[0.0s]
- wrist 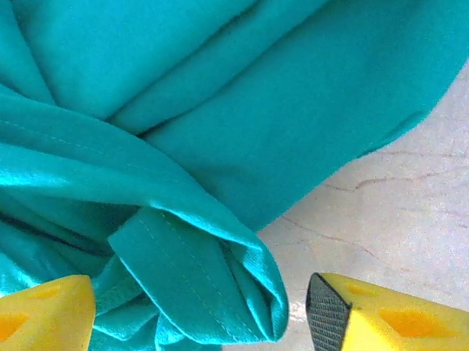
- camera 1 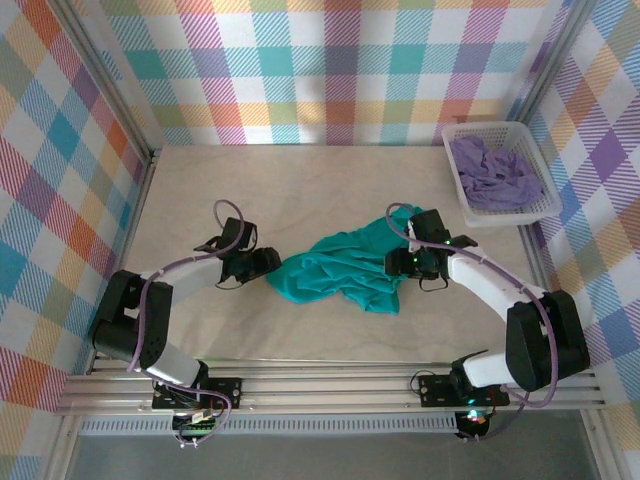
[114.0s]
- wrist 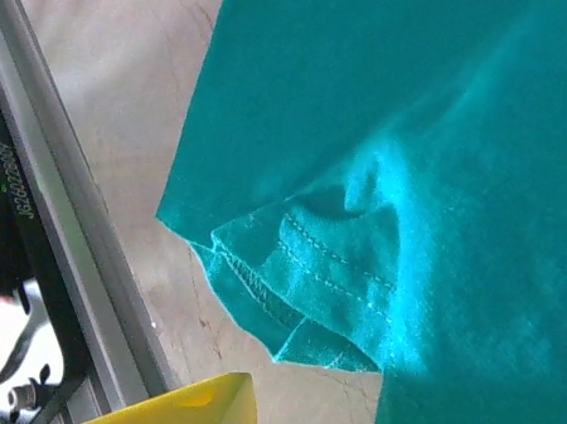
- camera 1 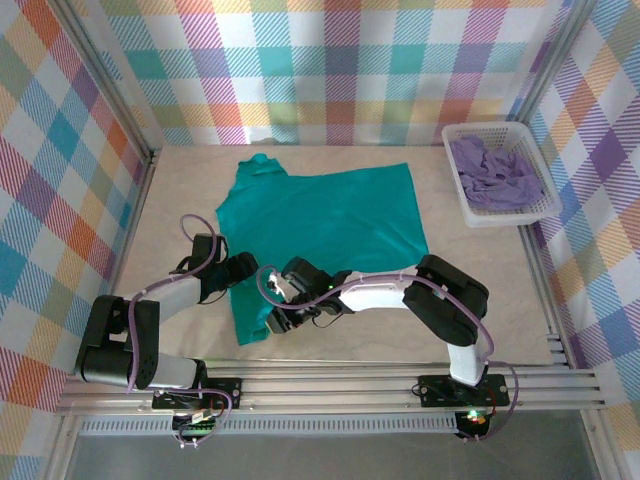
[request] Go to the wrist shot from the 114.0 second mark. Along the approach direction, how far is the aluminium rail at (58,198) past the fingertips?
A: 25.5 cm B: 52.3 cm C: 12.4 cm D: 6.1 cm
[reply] C
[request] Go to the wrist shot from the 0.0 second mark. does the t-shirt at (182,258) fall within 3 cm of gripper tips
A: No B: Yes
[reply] B
